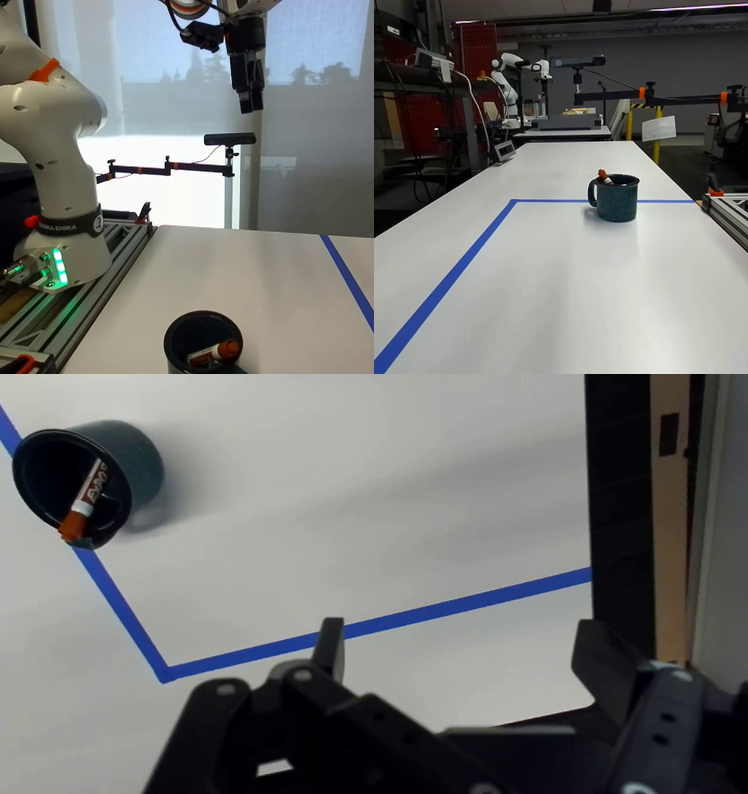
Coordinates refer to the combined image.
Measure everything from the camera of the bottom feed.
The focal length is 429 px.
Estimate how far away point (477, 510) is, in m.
0.519
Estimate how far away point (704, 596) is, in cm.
161.6
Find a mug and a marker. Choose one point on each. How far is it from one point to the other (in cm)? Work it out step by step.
Mug: at (133, 455), depth ≈ 42.5 cm
Marker: at (93, 488), depth ≈ 42.0 cm
Offset across the image ≈ 5.0 cm
Depth offset = 42.5 - 42.0 = 0.5 cm
Distance = √(offset across the image² + depth offset²) = √(5.0² + 0.5²) = 5.0 cm
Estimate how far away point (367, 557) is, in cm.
54.5
